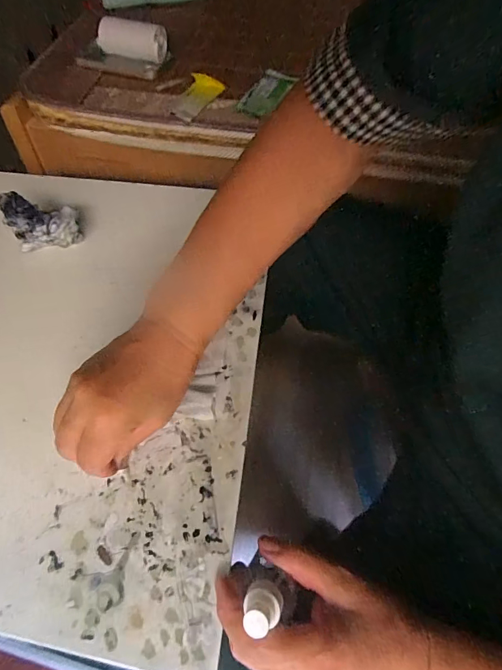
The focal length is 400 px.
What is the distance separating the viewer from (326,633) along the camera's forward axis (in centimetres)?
23.8

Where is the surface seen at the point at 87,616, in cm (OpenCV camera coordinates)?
(-11.0, 18.7, 24.8)

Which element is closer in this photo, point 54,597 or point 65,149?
point 54,597

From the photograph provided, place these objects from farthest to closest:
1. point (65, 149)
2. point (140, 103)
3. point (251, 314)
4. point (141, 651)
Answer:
point (65, 149)
point (140, 103)
point (251, 314)
point (141, 651)

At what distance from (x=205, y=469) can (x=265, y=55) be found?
61.0cm

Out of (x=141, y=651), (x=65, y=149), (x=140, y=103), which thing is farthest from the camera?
(x=65, y=149)

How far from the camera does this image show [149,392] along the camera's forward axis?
0.829 ft

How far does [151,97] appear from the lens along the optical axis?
545 millimetres

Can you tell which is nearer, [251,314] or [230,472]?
[230,472]

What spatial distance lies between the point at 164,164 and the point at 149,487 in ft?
1.568

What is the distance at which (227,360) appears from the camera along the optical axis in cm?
35.3

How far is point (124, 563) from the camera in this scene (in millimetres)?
264

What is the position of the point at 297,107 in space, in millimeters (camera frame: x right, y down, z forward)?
(26, -143, 258)

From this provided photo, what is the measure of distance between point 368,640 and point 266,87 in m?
0.608

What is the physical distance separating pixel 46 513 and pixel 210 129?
0.495 metres

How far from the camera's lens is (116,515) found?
0.278 m

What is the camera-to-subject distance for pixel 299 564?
269mm

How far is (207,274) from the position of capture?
271 mm

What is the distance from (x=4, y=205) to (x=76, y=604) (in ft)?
1.160

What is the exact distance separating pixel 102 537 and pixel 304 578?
0.142 metres

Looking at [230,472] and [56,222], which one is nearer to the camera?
[230,472]

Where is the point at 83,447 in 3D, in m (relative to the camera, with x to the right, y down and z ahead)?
(-0.113, 0.075, 0.249)

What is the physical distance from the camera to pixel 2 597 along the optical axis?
24.5cm
